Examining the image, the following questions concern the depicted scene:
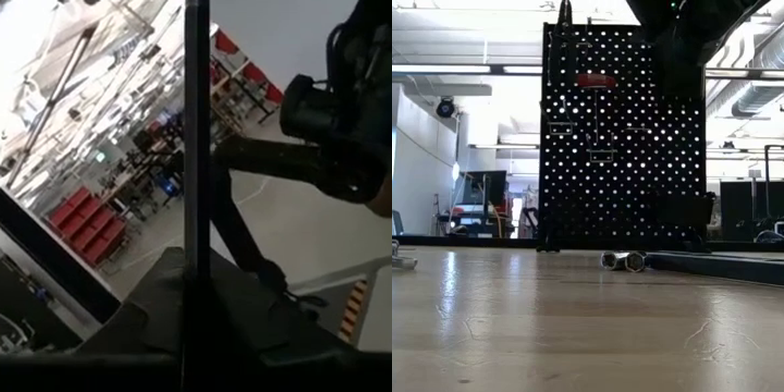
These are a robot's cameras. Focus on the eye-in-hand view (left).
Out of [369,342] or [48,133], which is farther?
[48,133]

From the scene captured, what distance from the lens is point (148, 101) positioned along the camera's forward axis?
517.3 centimetres

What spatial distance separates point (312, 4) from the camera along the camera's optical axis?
118.31 inches

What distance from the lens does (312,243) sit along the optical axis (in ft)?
9.839

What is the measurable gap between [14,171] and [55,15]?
5.646 feet

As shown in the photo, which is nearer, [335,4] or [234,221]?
[234,221]

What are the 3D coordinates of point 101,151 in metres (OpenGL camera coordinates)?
(-1.122, 0.530, -5.046)

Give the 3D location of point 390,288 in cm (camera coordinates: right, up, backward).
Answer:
(88.8, -42.8, -208.7)

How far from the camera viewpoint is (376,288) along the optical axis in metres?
2.159

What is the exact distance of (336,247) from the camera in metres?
2.730

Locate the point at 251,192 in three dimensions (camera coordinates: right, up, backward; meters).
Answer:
(0.567, 0.036, -4.628)

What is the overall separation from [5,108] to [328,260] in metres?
3.555

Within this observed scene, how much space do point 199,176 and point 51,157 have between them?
502.1 centimetres

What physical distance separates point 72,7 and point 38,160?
1688mm

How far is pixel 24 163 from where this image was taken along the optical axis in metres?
4.682

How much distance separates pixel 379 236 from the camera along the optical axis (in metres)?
2.489

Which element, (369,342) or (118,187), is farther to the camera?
(118,187)

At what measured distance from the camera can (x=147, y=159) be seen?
5.249m

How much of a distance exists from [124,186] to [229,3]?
2.587 metres

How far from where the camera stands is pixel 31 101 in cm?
457.8

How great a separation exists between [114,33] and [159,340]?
205.15 inches

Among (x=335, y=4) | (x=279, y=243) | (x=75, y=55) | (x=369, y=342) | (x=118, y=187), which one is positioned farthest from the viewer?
(x=118, y=187)

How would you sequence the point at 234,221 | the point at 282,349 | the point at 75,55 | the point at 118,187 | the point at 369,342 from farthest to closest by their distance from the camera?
the point at 118,187 → the point at 75,55 → the point at 369,342 → the point at 234,221 → the point at 282,349
